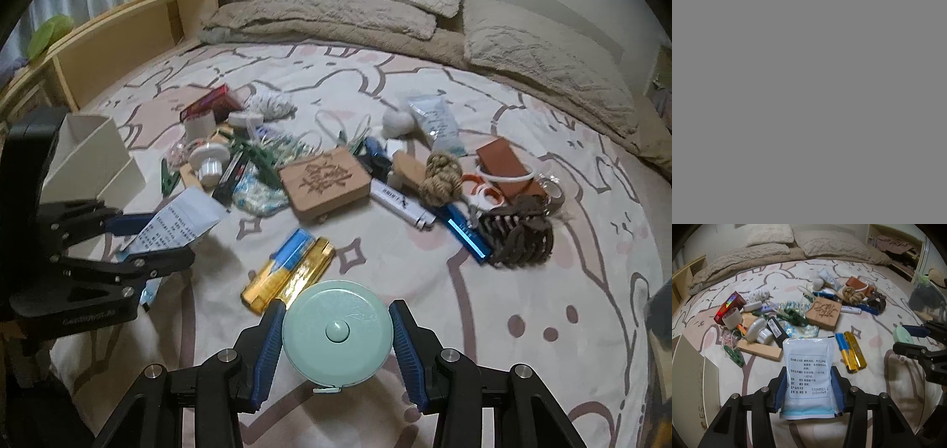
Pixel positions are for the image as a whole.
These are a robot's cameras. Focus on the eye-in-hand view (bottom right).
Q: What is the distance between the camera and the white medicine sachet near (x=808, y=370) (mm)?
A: 114 millimeters
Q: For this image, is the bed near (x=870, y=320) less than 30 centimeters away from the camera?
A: Yes
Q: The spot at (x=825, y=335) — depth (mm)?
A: 201 millimeters
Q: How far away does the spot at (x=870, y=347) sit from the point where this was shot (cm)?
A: 18.8 centimeters
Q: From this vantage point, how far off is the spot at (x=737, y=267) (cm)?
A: 43.1 centimeters
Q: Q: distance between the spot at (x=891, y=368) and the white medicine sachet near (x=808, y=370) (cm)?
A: 17.3 centimeters
